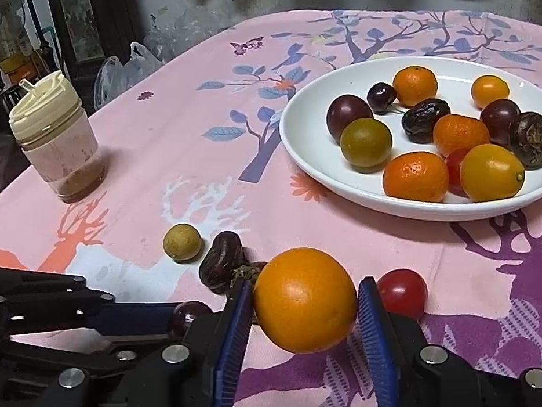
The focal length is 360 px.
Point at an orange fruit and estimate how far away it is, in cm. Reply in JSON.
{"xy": [305, 300], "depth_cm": 11.8}
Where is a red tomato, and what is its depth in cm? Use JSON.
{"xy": [402, 290], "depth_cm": 16.6}
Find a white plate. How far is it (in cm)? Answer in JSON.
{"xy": [311, 148], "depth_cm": 29.2}
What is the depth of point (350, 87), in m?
0.364
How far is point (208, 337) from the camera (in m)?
0.088
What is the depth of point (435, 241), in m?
0.215
